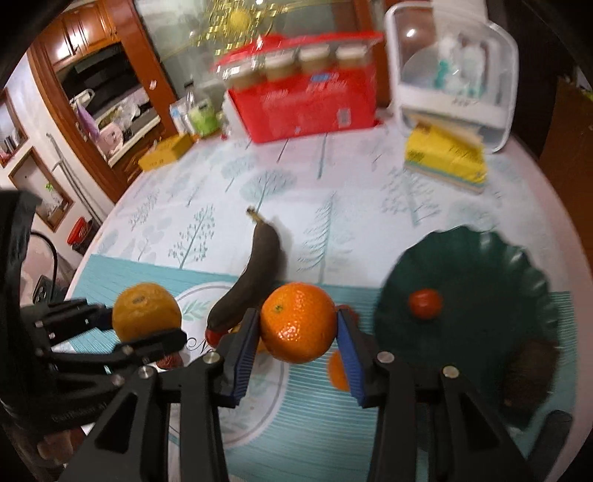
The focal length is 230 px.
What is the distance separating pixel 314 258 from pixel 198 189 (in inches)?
11.86

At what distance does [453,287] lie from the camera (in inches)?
7.65

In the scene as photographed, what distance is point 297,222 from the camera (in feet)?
0.98

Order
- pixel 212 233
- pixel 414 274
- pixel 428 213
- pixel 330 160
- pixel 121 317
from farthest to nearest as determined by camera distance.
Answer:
pixel 330 160 > pixel 212 233 > pixel 428 213 > pixel 414 274 > pixel 121 317

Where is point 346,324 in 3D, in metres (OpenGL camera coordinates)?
(0.023, -0.033, -0.103)

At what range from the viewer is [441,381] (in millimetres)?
60

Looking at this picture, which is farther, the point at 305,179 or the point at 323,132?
the point at 323,132

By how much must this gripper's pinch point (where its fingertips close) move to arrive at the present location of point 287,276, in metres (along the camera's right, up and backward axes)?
(-0.012, 0.012, -0.127)

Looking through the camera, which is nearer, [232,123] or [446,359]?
[446,359]

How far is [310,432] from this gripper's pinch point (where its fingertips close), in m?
0.13

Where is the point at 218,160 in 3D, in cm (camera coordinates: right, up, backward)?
(-18.1, 21.6, -46.6)

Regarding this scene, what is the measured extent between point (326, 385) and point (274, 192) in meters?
0.28

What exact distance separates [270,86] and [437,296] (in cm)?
41.7

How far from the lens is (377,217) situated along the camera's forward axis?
0.28 meters

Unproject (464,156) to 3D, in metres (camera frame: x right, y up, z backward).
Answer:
(0.239, 0.141, -0.237)

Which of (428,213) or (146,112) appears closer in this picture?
(428,213)

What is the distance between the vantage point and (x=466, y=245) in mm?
201

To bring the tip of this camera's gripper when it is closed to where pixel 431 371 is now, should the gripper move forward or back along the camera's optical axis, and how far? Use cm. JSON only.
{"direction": "back", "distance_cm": 6.0}

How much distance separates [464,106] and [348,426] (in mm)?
484

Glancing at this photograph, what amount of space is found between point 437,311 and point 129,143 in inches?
67.49

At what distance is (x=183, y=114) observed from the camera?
525 mm

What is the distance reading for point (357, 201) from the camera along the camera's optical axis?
0.975ft

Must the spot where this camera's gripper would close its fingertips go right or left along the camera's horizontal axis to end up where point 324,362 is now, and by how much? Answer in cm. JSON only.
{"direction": "right", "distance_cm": 2.4}

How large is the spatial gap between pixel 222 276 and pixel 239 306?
0.08 m

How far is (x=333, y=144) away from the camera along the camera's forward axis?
0.40 metres

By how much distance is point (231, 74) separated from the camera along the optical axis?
1.010 feet

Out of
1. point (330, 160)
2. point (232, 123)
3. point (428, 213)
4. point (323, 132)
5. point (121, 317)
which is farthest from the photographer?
point (232, 123)
